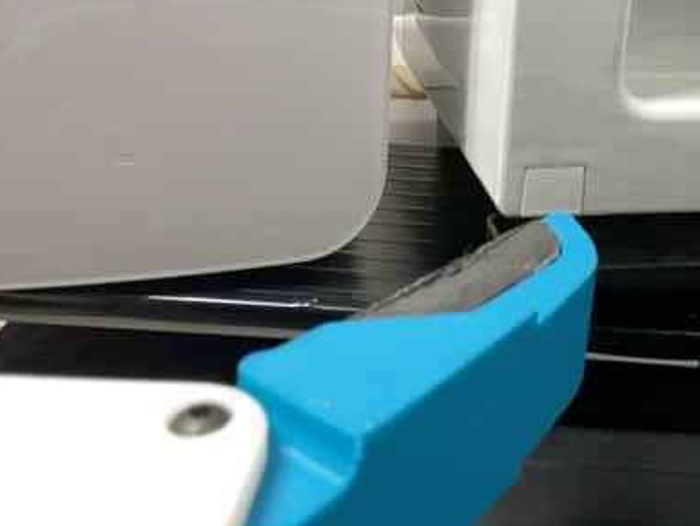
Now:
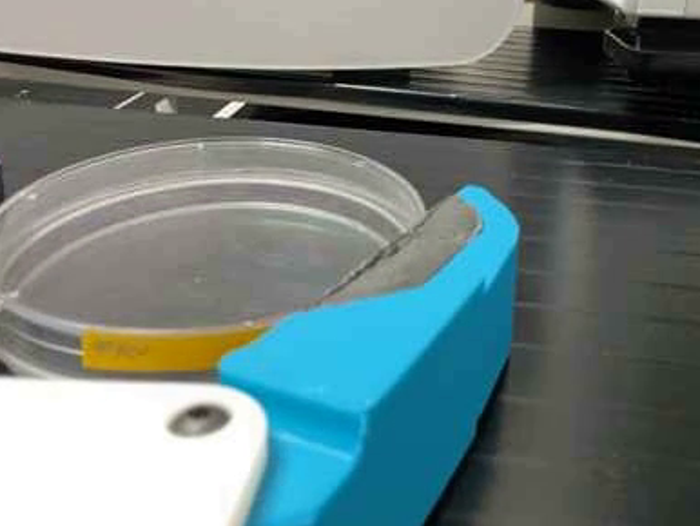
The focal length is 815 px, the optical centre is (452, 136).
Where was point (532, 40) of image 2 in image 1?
[418, 188]
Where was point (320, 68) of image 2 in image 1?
[127, 281]
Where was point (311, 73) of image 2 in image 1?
[119, 284]
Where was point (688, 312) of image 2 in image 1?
out of view
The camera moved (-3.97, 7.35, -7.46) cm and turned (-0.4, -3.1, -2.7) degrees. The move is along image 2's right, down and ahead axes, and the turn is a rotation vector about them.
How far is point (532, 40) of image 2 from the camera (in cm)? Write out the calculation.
Match in image 1: (418, 188)
Lens distortion: small
Without the rotation = (418, 188) rotated by (0.4, 3.1, 2.7) degrees = (460, 182)
Parallax in y = 182 - 40 = 142 px
Pixels from centre = 182 - 136 = 46 px
Depth = (focal length * move down - pixels from centre * move ahead) / parallax = (815 * 7.35 - 46 * (-7.46)) / 142 = (5990.25 - (-343.16)) / 142 = 6333.41 / 142 = 44.6 cm
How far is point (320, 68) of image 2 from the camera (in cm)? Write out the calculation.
Match in image 1: (127, 281)
Lens distortion: small
Without the rotation = (127, 281) rotated by (0.4, 3.1, 2.7) degrees = (171, 258)
Parallax in y = 258 - 68 = 190 px
Pixels from centre = 258 - 136 = 122 px
Depth = (focal length * move down - pixels from centre * move ahead) / parallax = (815 * 7.35 - 122 * (-7.46)) / 190 = (5990.25 - (-910.12)) / 190 = 6900.37 / 190 = 36.3 cm
